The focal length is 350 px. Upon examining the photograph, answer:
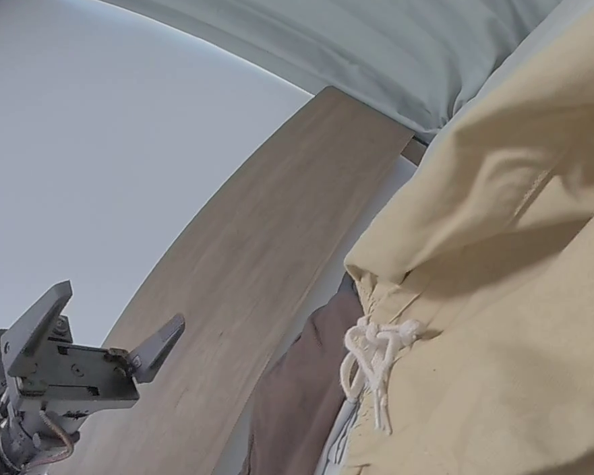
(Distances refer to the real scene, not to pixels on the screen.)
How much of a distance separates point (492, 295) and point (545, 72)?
0.118m

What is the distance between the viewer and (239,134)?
1305mm

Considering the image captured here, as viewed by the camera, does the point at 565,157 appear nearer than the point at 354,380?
Yes

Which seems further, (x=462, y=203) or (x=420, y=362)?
(x=420, y=362)

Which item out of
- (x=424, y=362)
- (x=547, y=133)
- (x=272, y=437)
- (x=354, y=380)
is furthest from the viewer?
(x=272, y=437)

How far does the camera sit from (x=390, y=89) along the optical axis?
1267mm

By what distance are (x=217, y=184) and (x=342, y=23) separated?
685mm

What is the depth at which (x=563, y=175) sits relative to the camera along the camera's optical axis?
114 mm

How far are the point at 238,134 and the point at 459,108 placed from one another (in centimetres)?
76.4

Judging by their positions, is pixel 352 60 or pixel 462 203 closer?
pixel 462 203

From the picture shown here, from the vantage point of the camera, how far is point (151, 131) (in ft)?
4.167

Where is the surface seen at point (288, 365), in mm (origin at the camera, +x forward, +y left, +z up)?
(427, 16, -156)

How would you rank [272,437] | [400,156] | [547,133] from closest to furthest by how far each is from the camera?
[547,133] < [272,437] < [400,156]

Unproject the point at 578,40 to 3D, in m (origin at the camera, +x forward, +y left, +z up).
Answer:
(0.082, -0.077, 0.068)

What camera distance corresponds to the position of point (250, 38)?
1.385m

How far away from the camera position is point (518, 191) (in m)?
0.122

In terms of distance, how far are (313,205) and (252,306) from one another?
14.43 inches

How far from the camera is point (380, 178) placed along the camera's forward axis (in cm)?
119.1

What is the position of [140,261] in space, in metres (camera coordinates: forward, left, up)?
(1.030, 0.449, -0.049)

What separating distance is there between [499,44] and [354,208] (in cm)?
67.9

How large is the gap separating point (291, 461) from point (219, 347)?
60.0 centimetres

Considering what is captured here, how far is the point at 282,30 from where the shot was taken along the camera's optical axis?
4.344 ft

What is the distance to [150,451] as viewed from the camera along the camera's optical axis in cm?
72.7
